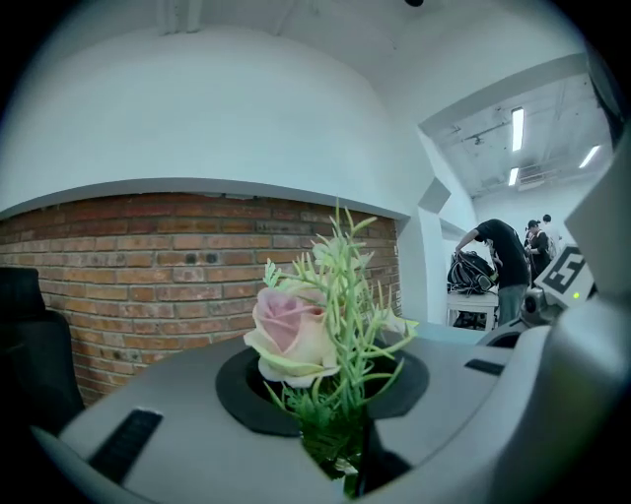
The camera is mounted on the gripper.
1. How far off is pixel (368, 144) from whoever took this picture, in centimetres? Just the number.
74.8
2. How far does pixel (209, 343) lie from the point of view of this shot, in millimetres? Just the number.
405
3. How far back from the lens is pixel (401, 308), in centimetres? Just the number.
93.0
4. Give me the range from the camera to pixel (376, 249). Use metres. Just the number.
0.858
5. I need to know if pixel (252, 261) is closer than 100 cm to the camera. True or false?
True.
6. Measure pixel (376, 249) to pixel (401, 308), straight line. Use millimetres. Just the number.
487
